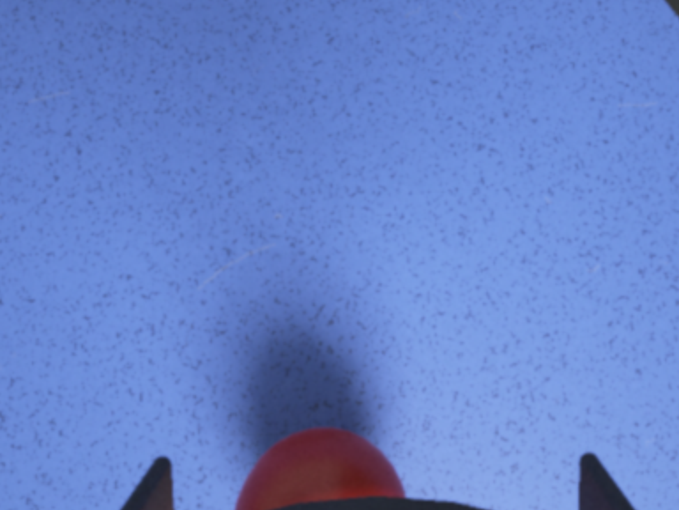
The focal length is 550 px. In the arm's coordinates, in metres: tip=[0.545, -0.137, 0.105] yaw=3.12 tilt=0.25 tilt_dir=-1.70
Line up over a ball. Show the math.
Ball: at (317, 471)
Spot straight below the gripper: (368, 403)
Offset right in the image: about -0.013 m
Offset up in the image: about -0.007 m
Image right, in the arm's axes = (cos(yaw), sin(yaw)) = (cos(3.12), sin(3.12)) = (-1.000, 0.022)
Image up, in the arm's axes = (-sin(yaw), cos(yaw)) = (-0.022, -1.000)
Move = offset right * image right + offset up * image up = -0.013 * (-1.000, 0.022) + (-0.007) * (-0.022, -1.000) = (0.013, 0.007) m
Goal = tip + move = (0.545, -0.137) + (0.013, 0.007) = (0.558, -0.130) m
Length of the move = sqrt(0.013^2 + 0.007^2) = 0.015 m
Lined up before moving (within 0.02 m)? 0.015 < 0.02, so yes
